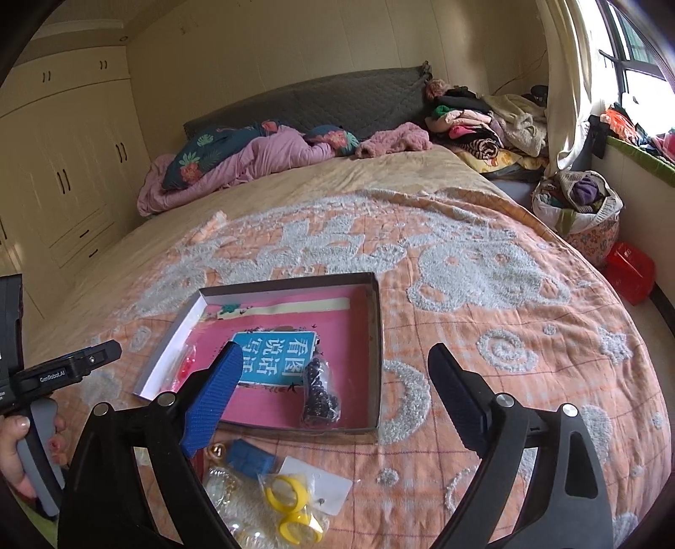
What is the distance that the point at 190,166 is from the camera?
127.2cm

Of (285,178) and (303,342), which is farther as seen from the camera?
(285,178)

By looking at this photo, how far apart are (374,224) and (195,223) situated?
0.783 meters

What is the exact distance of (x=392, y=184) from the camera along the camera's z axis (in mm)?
828

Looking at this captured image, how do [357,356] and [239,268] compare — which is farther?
[239,268]

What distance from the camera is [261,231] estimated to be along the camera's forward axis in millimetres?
678

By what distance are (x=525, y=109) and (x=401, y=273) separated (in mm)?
1665

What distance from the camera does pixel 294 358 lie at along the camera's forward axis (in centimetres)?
30.4

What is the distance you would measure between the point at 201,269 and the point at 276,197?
1.682 feet

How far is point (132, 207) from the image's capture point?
2.028m

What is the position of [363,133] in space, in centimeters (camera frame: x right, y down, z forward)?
(21.5, -107.9, 173.3)

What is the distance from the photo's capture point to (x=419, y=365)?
0.260 meters

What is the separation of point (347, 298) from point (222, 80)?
253.0 centimetres

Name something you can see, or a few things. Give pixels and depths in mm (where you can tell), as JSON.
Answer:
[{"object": "fabric basket", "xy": [581, 211]}, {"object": "red bin", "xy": [631, 270]}, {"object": "blue block", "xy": [249, 458], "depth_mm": 187}, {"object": "bag", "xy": [292, 502]}, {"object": "orange bedspread", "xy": [485, 295], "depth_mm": 328}, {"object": "shallow box", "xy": [376, 322]}]

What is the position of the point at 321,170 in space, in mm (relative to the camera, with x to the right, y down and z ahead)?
(-70, -533, 1220)

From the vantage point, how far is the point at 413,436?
0.649 ft

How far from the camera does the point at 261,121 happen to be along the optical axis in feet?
5.832

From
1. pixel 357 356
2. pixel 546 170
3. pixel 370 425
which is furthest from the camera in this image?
pixel 546 170
